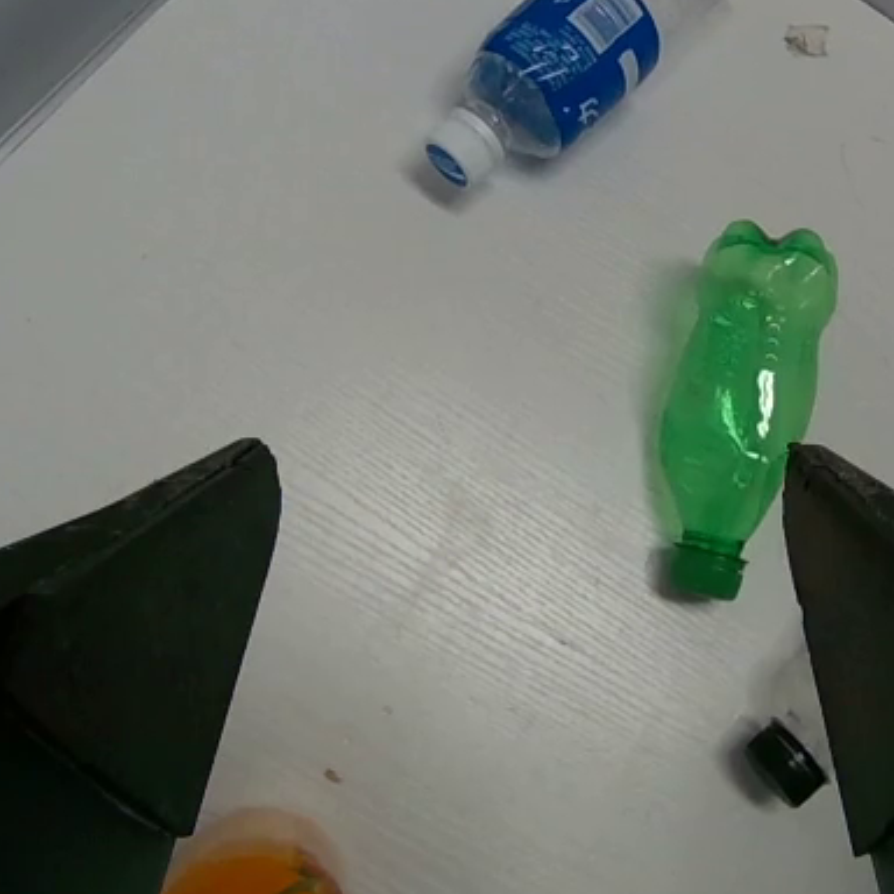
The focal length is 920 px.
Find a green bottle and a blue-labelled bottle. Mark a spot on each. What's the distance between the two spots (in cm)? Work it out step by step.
Green bottle: at (741, 403), depth ≈ 37.8 cm
Blue-labelled bottle: at (590, 36), depth ≈ 39.8 cm
Gap in the image plane ≈ 17.1 cm
Depth gap = 39.8 - 37.8 = 2.0 cm
Total distance = √(gap in the image plane² + depth gap²) = √(17.1² + 2.0²) = 17.2 cm
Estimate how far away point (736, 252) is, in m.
0.39
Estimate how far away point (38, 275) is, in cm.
36.7
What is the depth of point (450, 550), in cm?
37.5
